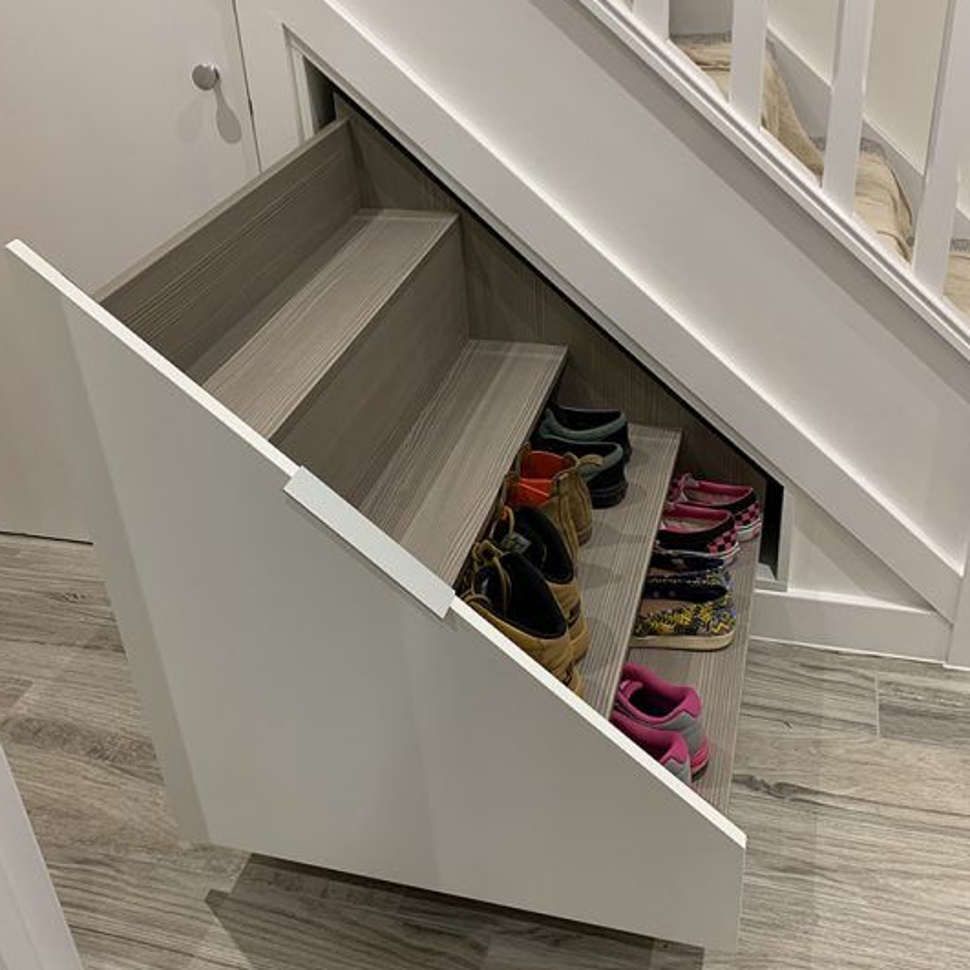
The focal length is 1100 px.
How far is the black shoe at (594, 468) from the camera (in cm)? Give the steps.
Opposite edges: (532, 448), (627, 448)
True size across the line of sight ~ 15.6 cm
Size in pixels = 627 - 532 = 95 px
Depth = focal length * true size / size in pixels = 1100 * 15.6 / 95 = 180.6 cm
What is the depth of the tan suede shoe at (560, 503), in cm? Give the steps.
Opposite edges: (517, 459), (592, 526)
True size across the line of sight ~ 15.8 cm
Size in pixels = sqrt((592 - 517)**2 + (526 - 459)**2) = 101 px
Depth = focal length * true size / size in pixels = 1100 * 15.8 / 101 = 172.1 cm
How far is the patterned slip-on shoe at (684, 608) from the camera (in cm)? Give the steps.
Opposite edges: (636, 613), (735, 613)
True size across the line of sight ~ 15.5 cm
Size in pixels = 735 - 636 = 99 px
Depth = focal length * true size / size in pixels = 1100 * 15.5 / 99 = 172.2 cm
